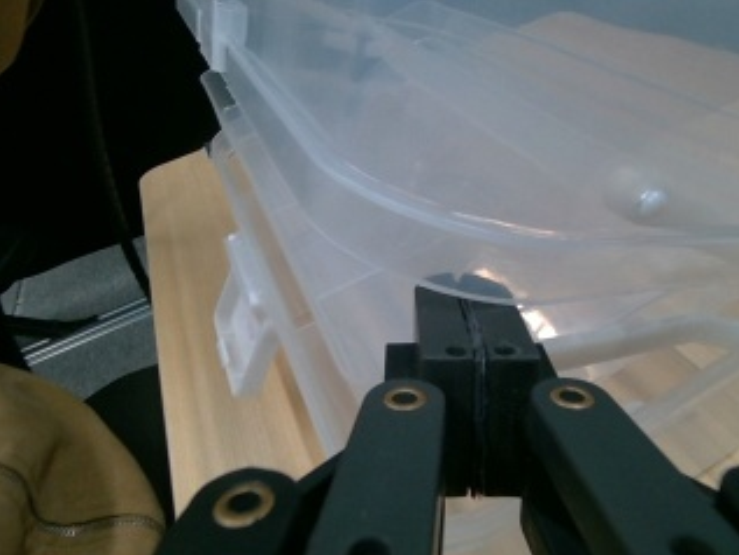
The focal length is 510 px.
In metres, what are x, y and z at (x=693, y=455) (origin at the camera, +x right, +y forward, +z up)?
(0.144, 0.211, -0.079)

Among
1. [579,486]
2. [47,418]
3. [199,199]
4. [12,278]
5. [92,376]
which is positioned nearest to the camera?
[579,486]

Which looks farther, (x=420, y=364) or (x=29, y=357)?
(x=29, y=357)

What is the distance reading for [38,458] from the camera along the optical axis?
31.3 centimetres

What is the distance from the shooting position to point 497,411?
3.08 inches

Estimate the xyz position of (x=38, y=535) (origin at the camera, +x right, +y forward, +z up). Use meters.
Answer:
(-0.188, 0.308, -0.148)

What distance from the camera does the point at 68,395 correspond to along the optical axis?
39.5 centimetres

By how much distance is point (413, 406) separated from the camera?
0.069 metres

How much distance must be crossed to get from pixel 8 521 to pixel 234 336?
146 millimetres

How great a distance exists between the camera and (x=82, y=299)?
4.978ft

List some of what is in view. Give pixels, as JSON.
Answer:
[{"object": "lid", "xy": [530, 148]}]

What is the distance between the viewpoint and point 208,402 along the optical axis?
32.2cm

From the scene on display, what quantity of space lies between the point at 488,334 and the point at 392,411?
2.5 cm

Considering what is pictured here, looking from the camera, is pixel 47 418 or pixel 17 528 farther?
pixel 47 418

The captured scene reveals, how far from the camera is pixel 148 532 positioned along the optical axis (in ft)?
1.055

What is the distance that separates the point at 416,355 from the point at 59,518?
325mm

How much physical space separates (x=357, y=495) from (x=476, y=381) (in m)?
0.033

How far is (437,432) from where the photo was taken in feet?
0.207
